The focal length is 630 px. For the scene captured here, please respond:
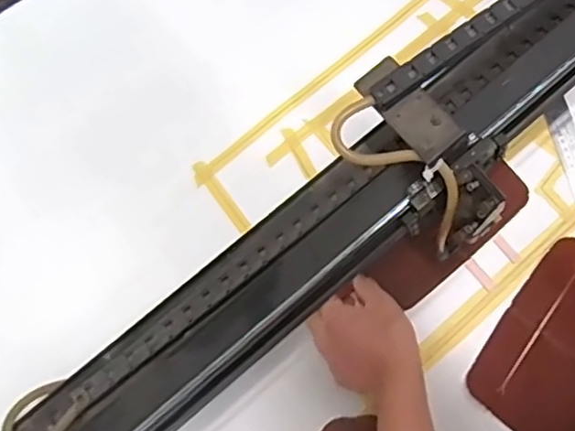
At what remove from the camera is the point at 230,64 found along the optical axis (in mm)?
980

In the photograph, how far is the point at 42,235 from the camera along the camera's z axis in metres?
0.886

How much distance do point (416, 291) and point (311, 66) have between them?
421 millimetres

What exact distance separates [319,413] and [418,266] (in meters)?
0.180

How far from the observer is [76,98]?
94.8 cm

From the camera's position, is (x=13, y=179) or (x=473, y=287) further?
(x=13, y=179)

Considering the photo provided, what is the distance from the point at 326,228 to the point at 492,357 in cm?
23.0

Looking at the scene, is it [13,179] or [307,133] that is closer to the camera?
[307,133]

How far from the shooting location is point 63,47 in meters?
0.949

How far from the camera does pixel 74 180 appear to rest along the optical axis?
0.923 metres

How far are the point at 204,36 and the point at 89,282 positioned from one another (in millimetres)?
388

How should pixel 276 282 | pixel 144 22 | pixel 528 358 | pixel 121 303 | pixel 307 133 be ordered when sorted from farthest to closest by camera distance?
pixel 144 22, pixel 121 303, pixel 307 133, pixel 528 358, pixel 276 282

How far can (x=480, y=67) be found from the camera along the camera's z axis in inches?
22.64

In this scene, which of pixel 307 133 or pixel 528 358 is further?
pixel 307 133

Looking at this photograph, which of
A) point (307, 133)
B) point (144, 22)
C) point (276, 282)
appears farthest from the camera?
point (144, 22)

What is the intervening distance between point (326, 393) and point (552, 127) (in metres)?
0.372

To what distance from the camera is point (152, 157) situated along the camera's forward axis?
0.955m

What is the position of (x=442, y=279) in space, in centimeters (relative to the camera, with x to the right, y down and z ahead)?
(16.6, 6.9, 65.7)

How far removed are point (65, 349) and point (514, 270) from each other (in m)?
0.532

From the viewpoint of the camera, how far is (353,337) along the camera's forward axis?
58.4cm

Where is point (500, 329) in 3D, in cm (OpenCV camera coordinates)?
(21.7, 11.8, 62.2)

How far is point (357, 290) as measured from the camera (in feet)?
2.120

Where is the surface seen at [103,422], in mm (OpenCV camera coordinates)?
(-137, 160, 555)
